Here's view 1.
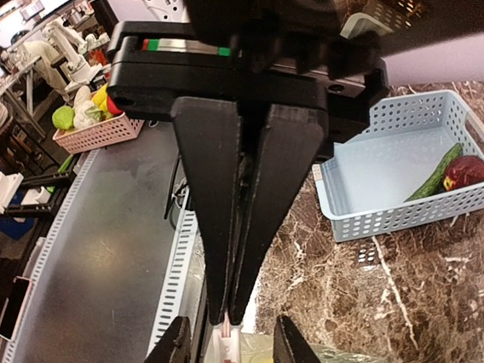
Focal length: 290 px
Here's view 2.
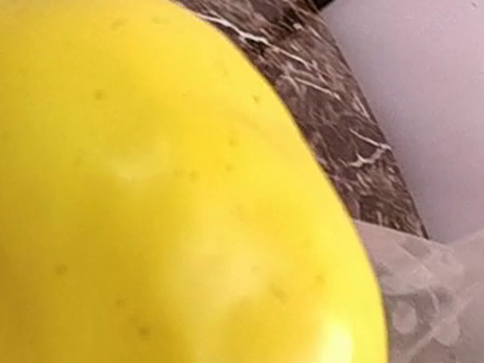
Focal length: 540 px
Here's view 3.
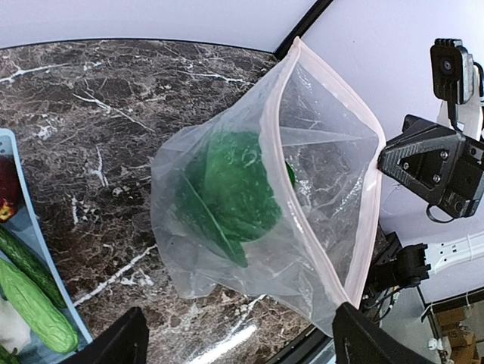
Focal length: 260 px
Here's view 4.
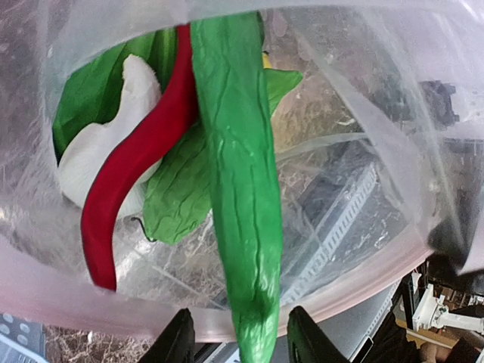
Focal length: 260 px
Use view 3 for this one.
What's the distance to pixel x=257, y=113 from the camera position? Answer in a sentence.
By my estimate, pixel x=257, y=113 is 0.146 m from the camera.

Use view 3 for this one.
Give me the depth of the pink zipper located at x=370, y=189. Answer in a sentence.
Along the camera's viewing axis, the pink zipper located at x=370, y=189 is 0.174 m out.

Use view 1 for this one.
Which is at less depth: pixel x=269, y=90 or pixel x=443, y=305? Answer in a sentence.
Out of pixel x=269, y=90 and pixel x=443, y=305, closest to the camera is pixel x=269, y=90.

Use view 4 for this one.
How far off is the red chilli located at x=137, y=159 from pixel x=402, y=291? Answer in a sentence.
The real-world distance between pixel x=402, y=291 and the red chilli located at x=137, y=159 is approximately 0.803 m.

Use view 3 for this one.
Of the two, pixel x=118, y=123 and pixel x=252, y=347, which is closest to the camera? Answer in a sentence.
In the depth comparison of pixel x=118, y=123 and pixel x=252, y=347, the closer one is pixel x=252, y=347.

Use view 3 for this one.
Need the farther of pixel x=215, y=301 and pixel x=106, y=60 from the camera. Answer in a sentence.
Out of pixel x=215, y=301 and pixel x=106, y=60, the one further from the camera is pixel x=106, y=60.

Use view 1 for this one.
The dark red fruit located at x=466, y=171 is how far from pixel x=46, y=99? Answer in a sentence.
The distance from pixel x=46, y=99 to the dark red fruit located at x=466, y=171 is 4.227 m.

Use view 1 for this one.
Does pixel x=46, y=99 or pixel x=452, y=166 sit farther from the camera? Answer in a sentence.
Of the pair pixel x=46, y=99 and pixel x=452, y=166, the one farther out is pixel x=46, y=99.

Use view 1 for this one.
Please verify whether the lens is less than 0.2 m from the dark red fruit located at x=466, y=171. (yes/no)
no

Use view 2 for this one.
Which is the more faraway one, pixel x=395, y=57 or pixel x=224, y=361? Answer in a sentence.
Of pixel x=395, y=57 and pixel x=224, y=361, the more remote from the camera is pixel x=395, y=57.

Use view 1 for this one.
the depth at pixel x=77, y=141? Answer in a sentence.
Seen from the camera, pixel x=77, y=141 lies at a depth of 0.733 m.

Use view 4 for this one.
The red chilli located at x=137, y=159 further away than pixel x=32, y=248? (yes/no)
no

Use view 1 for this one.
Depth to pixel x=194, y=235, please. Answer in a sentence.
Pixel x=194, y=235 sits 0.480 m from the camera.

